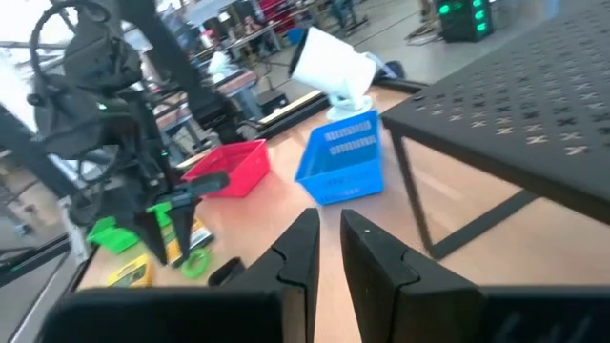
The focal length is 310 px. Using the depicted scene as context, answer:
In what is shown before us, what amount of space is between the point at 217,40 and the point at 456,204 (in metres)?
4.334

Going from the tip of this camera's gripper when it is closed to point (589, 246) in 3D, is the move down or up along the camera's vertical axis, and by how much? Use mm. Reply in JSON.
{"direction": "down", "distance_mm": 41}

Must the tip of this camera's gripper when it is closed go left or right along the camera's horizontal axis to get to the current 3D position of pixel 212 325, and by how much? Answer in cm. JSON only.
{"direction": "left", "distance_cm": 2.1}

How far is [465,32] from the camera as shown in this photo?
10.169 feet

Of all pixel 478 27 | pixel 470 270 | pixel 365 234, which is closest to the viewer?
pixel 365 234

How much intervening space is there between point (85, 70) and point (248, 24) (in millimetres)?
4295

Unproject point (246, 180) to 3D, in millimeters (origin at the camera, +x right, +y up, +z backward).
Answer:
(-101, -19, -545)

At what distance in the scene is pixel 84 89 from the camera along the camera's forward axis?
31.5 cm

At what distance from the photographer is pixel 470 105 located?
7.11 inches

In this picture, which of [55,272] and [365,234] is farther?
[55,272]

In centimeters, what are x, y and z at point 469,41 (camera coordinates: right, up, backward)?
(168.1, 130.1, -311.6)

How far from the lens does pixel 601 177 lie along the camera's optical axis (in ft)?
0.345

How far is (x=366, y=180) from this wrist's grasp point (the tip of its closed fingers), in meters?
0.284

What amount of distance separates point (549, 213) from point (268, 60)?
4.490 metres

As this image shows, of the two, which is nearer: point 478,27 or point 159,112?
point 159,112

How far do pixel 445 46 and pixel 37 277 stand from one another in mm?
3727

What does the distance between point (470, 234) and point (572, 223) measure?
0.078 meters

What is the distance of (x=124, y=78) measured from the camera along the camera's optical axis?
338 millimetres

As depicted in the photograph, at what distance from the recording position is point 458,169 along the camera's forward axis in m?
0.375

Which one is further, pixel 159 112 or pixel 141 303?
pixel 159 112

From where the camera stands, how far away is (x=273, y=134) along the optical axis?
75.1 cm

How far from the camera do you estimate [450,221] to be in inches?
12.38

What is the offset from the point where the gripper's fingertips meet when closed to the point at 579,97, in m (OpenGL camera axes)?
(0.120, 0.053, -0.036)

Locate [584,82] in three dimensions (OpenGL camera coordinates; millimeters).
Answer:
(141, 44, -154)

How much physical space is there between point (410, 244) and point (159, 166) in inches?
11.69

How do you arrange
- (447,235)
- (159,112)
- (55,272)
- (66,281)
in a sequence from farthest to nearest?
(159,112) > (55,272) > (66,281) > (447,235)

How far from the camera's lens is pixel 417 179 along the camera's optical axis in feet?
1.281
